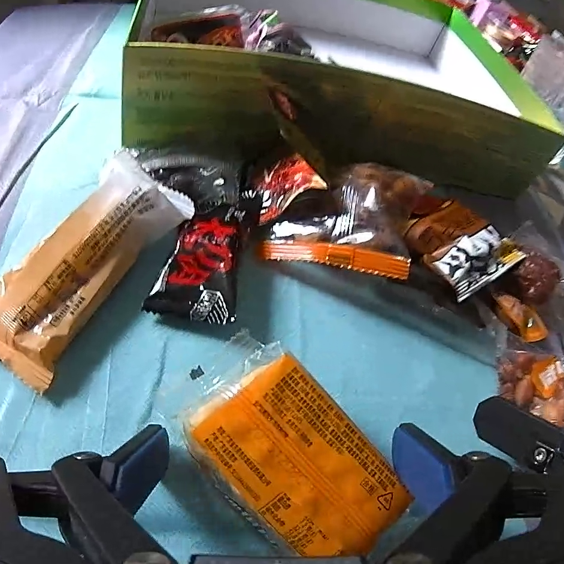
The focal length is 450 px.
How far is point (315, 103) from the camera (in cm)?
20.9
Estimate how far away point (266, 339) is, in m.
0.192
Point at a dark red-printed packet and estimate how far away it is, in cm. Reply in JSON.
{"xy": [195, 288], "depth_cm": 18.2}
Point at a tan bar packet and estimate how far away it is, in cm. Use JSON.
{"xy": [29, 315], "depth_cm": 15.7}
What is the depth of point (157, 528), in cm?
14.6
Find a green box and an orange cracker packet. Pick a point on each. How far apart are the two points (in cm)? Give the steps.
Green box: pixel (415, 93), depth ≈ 20.6 cm
Orange cracker packet: pixel (269, 434), depth ≈ 13.1 cm
Offset across the image ≈ 17.3 cm
Depth offset = 20.6 − 13.1 = 7.5 cm
Distance = √(offset across the image² + depth offset²) = √(17.3² + 7.5²) = 18.9 cm
